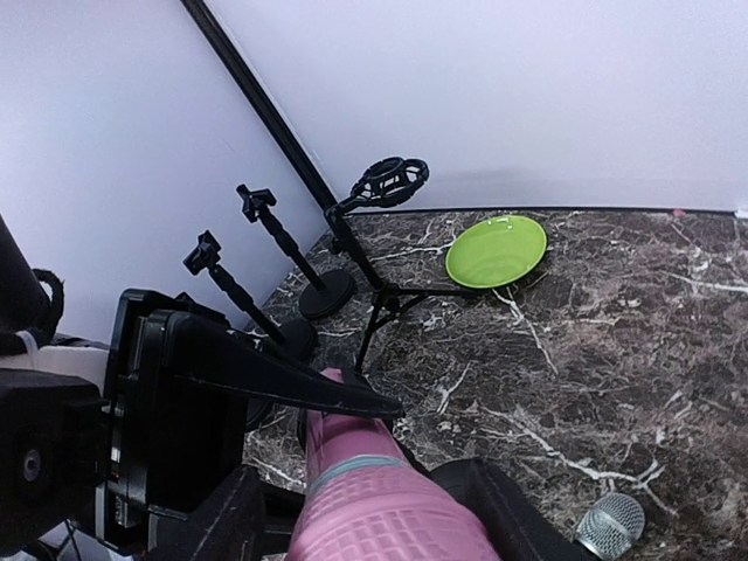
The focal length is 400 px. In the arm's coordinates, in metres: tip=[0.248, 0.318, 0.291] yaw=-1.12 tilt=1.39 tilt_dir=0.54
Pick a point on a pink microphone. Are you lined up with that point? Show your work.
Pink microphone: at (372, 508)
Going straight down, the gripper lands at: (364, 484)
Offset right in the picture ~ 0.012 m
Offset up in the picture ~ -0.016 m
Picture right, in the arm's axes = (cos(yaw), sin(yaw)) = (cos(-1.12), sin(-1.12)) = (0.436, -0.900)
Picture up, in the arm's axes = (-sin(yaw), cos(yaw)) = (0.900, 0.436)
Move = offset right * picture right + offset up * picture up = 0.012 * (0.436, -0.900) + (-0.016) * (0.900, 0.436) = (-0.009, -0.018) m
New position = tip + move = (0.248, 0.318) + (-0.009, -0.018) = (0.239, 0.300) m
Distance to move = sqrt((-0.009)**2 + (-0.018)**2) = 0.02012 m
Lined up (within 0.02 m)? 0.02012 >= 0.02, so no
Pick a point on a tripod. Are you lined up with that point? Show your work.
Tripod: at (393, 180)
Going straight down, the gripper lands at: (364, 484)
Offset right in the picture ~ -0.007 m (measured parallel to the ground, though from here the point appears right of the landing spot)
Offset up in the picture ~ 0.407 m
Picture right, in the arm's axes = (cos(yaw), sin(yaw)) = (cos(-1.12), sin(-1.12)) = (0.436, -0.900)
Picture up, in the arm's axes = (-sin(yaw), cos(yaw)) = (0.900, 0.436)
Move = offset right * picture right + offset up * picture up = -0.007 * (0.436, -0.900) + 0.407 * (0.900, 0.436) = (0.363, 0.184) m
New position = tip + move = (0.248, 0.318) + (0.363, 0.184) = (0.611, 0.502) m
Distance to move = sqrt(0.363**2 + 0.184**2) = 0.407 m
Lined up (within 0.02 m)? 0.407 >= 0.02, so no
